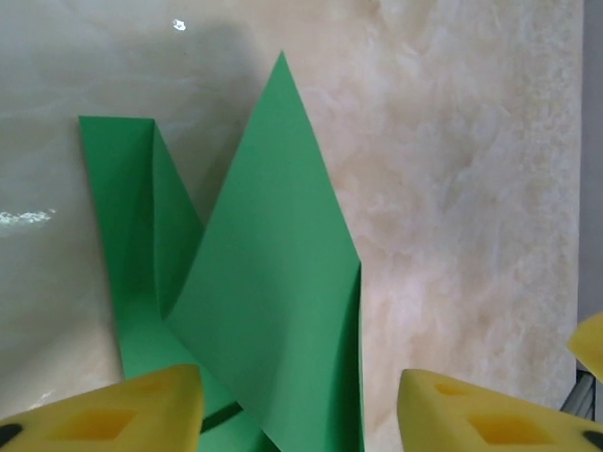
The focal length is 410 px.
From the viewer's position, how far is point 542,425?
0.07 meters

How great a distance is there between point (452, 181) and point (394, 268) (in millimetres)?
76

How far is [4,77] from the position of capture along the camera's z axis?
92mm

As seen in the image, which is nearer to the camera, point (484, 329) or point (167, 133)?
point (167, 133)

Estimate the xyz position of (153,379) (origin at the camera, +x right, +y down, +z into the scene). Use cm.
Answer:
(-3.0, 3.1, 8.2)

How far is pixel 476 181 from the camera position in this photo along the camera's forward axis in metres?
0.27

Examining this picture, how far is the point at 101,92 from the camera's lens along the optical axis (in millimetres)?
106

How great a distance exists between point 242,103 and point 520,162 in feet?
0.88

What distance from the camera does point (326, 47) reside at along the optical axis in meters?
0.17

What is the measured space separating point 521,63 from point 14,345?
0.36 metres

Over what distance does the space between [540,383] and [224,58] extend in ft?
1.38

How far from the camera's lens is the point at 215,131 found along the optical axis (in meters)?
0.13

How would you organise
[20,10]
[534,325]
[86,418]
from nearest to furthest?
[86,418] < [20,10] < [534,325]

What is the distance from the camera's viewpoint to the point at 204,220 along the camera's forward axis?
5.09 inches

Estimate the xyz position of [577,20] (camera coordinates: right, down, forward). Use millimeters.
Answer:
(281, -210, 421)

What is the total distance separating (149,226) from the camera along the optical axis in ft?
0.38

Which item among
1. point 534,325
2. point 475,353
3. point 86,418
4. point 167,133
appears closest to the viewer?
point 86,418

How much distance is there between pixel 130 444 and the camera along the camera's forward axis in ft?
0.19

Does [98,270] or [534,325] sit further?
[534,325]

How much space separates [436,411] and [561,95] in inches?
16.81

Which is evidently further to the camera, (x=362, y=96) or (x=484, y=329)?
(x=484, y=329)

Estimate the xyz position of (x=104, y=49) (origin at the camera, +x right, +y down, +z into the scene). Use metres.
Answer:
(-0.051, -0.046, 0.107)

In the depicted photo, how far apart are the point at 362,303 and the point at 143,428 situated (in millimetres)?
135
